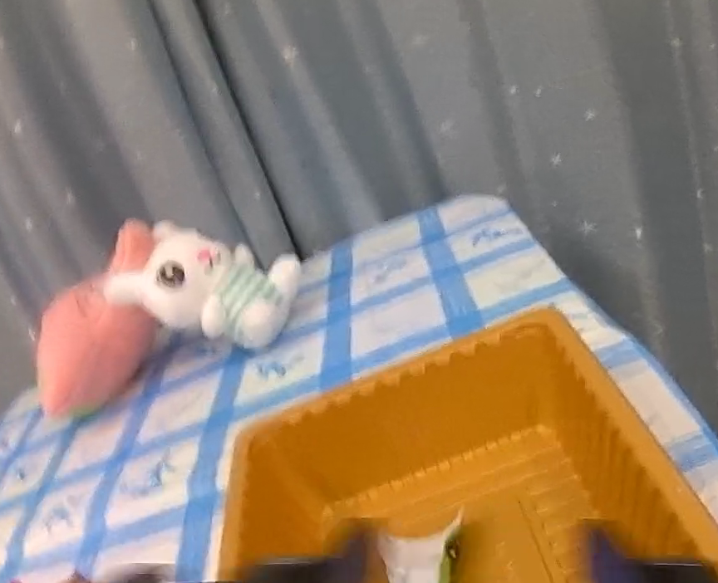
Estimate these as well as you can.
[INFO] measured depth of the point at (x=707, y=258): 38.4 inches.
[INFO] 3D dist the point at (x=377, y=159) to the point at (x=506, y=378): 20.7 inches.
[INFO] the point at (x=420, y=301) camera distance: 23.0 inches.
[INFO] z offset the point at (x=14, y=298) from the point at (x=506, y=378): 20.4 inches.
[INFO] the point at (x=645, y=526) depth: 9.1 inches.
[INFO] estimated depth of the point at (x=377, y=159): 32.9 inches.
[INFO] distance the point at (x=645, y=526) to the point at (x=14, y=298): 37.2 inches.
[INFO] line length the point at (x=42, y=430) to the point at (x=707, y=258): 42.5 inches.
